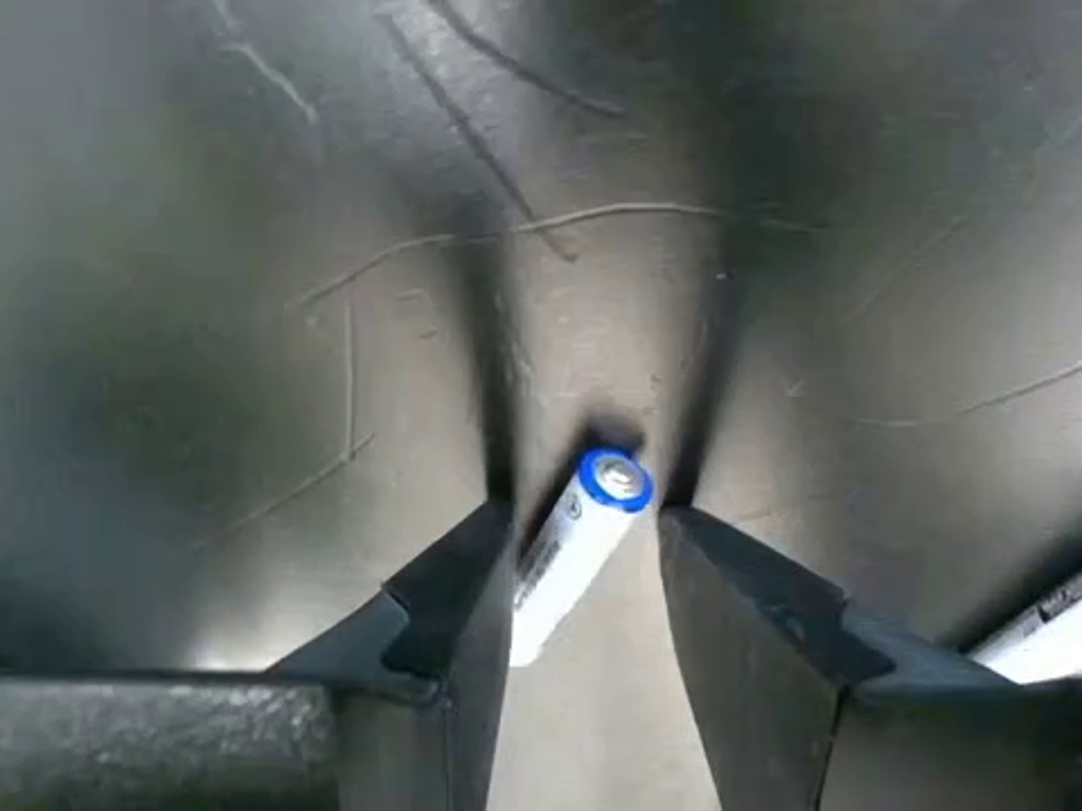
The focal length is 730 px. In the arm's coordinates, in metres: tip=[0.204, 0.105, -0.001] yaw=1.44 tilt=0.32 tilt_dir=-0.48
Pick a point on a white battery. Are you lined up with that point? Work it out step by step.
White battery: at (571, 535)
Where the gripper would land: (592, 540)
Offset right in the picture: about -0.003 m
Offset up in the picture: about 0.005 m
Picture right, in the arm's axes = (cos(yaw), sin(yaw)) = (cos(1.44), sin(1.44)) = (0.130, 0.991)
Picture up, in the arm's axes = (-sin(yaw), cos(yaw)) = (-0.991, 0.130)
Move = offset right * picture right + offset up * picture up = -0.003 * (0.130, 0.991) + 0.005 * (-0.991, 0.130) = (-0.005, -0.002) m
Goal = tip + move = (0.204, 0.105) + (-0.005, -0.002) = (0.199, 0.103) m
Distance to move = sqrt((-0.005)^2 + (-0.002)^2) = 0.005 m
Lined up (within 0.02 m)? 0.005 < 0.02, so yes
